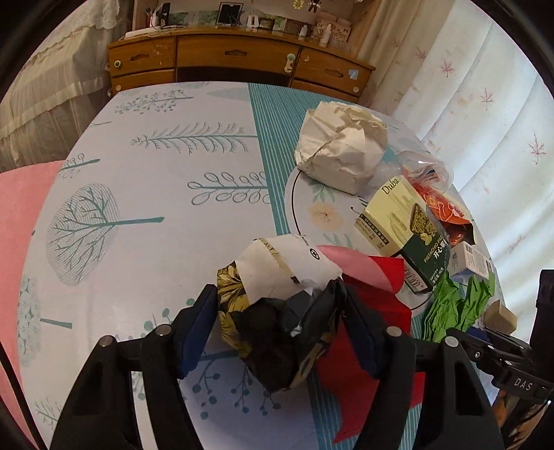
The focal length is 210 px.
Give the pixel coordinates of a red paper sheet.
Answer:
(377, 311)

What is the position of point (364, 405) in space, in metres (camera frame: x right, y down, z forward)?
(0.059, 0.113, 0.097)

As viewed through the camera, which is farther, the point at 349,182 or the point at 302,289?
the point at 349,182

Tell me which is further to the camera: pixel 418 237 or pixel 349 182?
pixel 349 182

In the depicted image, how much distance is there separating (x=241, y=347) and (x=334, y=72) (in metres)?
0.987

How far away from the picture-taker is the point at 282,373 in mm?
80

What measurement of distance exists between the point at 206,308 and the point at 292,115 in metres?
0.279

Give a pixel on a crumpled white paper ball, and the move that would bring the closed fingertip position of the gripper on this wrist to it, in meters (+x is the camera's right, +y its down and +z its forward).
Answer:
(343, 145), offset (0.053, -0.103, 0.019)

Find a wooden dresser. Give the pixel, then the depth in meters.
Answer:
[235, 58], 0.617 meters

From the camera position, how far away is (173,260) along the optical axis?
0.436 feet

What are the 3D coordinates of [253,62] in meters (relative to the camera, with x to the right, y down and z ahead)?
(-0.088, -0.683, 0.642)

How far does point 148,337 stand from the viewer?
0.213 feet

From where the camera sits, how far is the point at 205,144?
20.1 centimetres

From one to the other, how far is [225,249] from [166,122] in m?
0.190

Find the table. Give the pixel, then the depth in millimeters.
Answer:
(138,194), 152 millimeters

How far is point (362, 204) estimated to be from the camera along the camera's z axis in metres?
0.205

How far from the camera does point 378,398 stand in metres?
0.043

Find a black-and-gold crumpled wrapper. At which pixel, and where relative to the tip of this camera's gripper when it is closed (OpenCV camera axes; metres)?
[277,311], offset (0.001, -0.001, -0.042)

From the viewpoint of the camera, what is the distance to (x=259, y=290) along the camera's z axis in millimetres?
98

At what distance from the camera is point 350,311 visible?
0.091 metres

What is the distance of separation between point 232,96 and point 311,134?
202mm

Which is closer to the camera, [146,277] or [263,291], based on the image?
[263,291]
